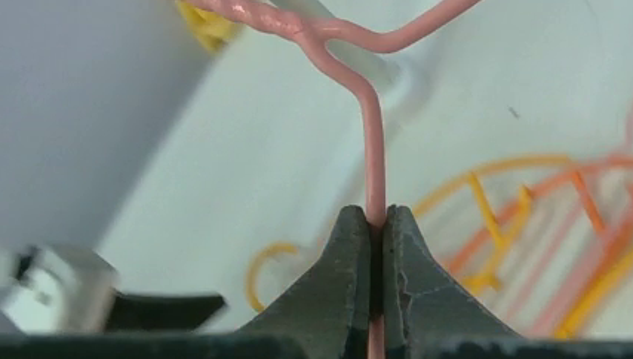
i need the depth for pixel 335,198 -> 0.564 m
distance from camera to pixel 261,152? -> 0.648 m
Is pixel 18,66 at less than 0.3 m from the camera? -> no
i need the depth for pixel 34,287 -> 0.341 m
